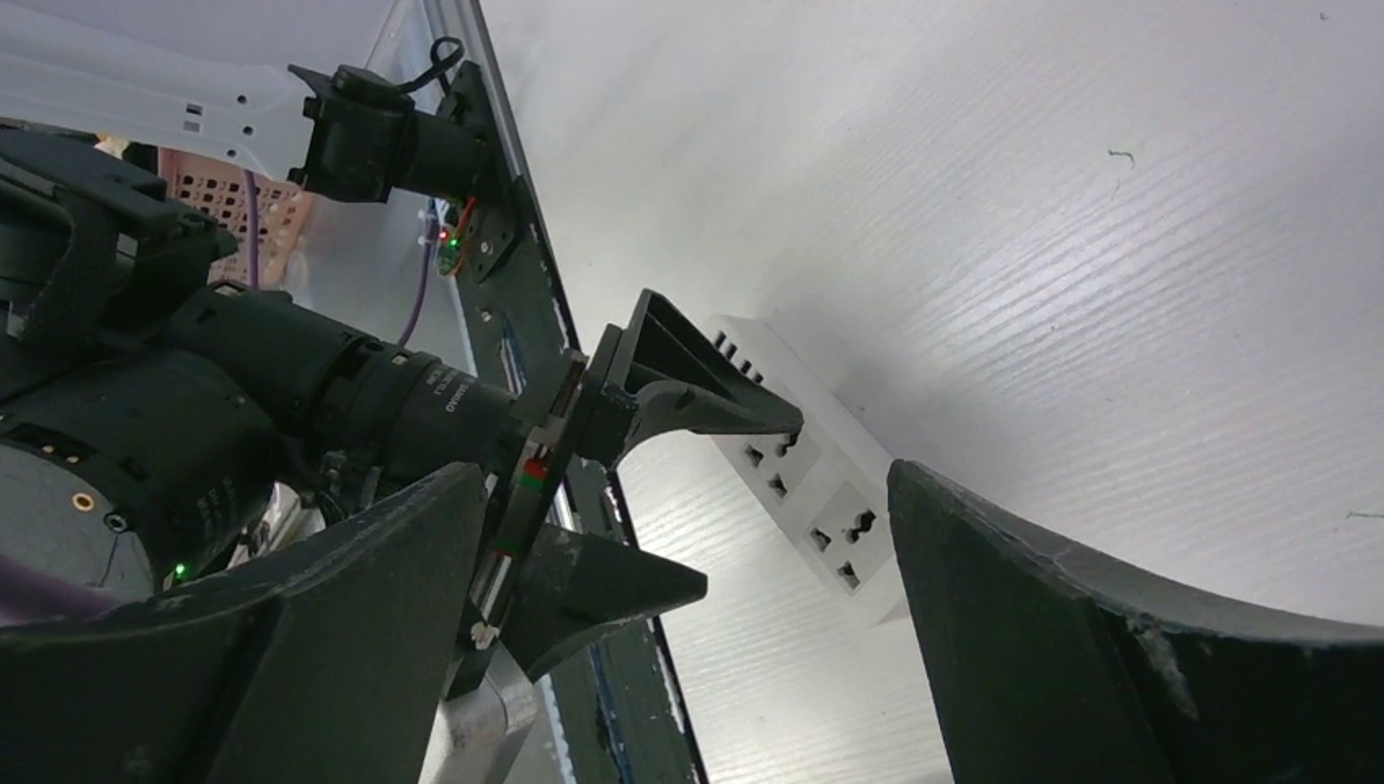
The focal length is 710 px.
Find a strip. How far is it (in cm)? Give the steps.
Pixel: (810, 494)
Edges: (761, 504), (861, 423)
Span in the image = √((861 - 761)² + (504 - 423)²) = 129 px
Physical span ≈ 5.6 cm
Depth = focal length · physical span / span in the image = 710 · 5.6 / 129 = 30.8 cm
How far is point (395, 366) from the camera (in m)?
0.225
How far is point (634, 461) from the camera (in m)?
0.427
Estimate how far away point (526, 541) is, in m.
0.195
